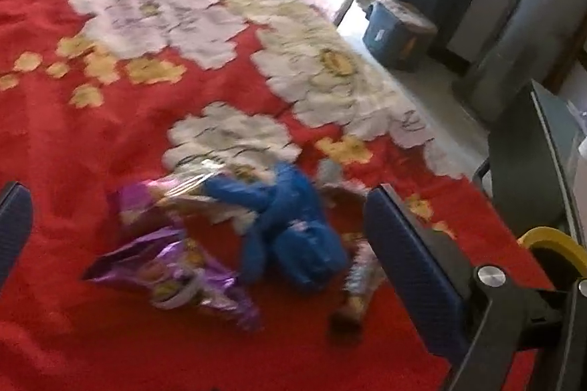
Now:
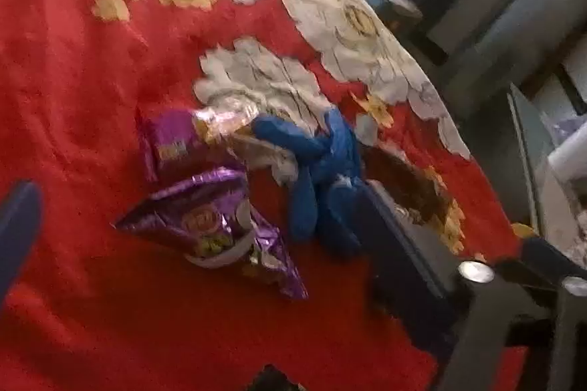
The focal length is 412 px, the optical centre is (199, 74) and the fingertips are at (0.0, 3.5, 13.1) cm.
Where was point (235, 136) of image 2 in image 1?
[187, 198]
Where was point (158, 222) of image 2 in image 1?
[120, 274]
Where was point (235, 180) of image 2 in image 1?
[174, 237]
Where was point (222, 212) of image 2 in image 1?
[168, 263]
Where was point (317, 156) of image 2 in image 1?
[264, 207]
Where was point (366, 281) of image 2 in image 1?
[329, 313]
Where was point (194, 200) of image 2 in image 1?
[144, 255]
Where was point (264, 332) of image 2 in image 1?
[220, 361]
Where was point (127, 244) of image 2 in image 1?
[99, 293]
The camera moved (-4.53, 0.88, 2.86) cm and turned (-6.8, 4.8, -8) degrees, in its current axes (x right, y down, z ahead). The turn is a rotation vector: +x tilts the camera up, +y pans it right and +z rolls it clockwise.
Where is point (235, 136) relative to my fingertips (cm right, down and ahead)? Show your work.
Same point in image 1: (187, 198)
Lens distortion: small
Without the rotation = (187, 198) rotated by (6.8, -4.8, 8) degrees = (140, 142)
Parallax in x = 140 - 235 = -95 px
Pixels from centre = 140 - 199 = -59 px
Depth = (focal length * move right - pixels from centre * move ahead) / parallax = (412 * (-4.53) - (-59) * 2.86) / (-95) = (-1866.36 - (-168.74)) / (-95) = -1697.62 / (-95) = 17.9 cm
Right of the camera = (x - centre x) * depth / focal length = (235 - 199) * 17.9 / 412 = 1.6 cm
Down from the camera = (y - centre y) * depth / focal length = (136 - 74) * 17.9 / 412 = 2.7 cm
Offset = (right, down, depth) - fingertips = (1.6, 2.7, 17.9) - (0.0, 3.5, 13.1) = (1.6, -0.8, 4.8) cm
Would closing now pinch that exact spot? no
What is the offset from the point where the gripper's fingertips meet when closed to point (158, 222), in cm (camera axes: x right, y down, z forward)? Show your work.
Same point in image 1: (120, 274)
Lens distortion: too large to triangulate
Depth by eye ≈ 13.5 cm
Right of the camera ≈ -1.4 cm
Down from the camera ≈ 5.1 cm
Offset = (right, down, depth) - fingertips = (-1.4, 5.1, 13.5) - (0.0, 3.5, 13.1) = (-1.4, 1.6, 0.4) cm
Would closing now pinch that exact spot? maybe
